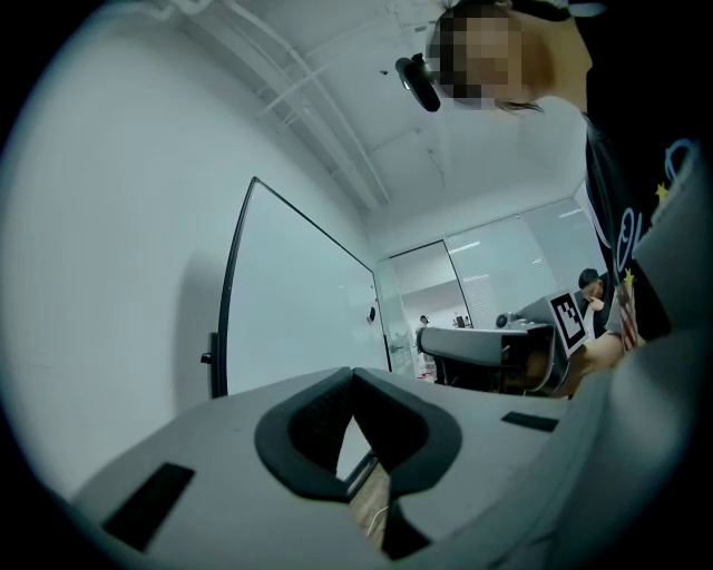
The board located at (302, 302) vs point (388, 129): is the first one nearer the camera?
yes

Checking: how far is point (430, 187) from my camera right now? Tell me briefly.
Approximately 251 centimetres.

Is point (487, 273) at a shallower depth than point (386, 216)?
yes

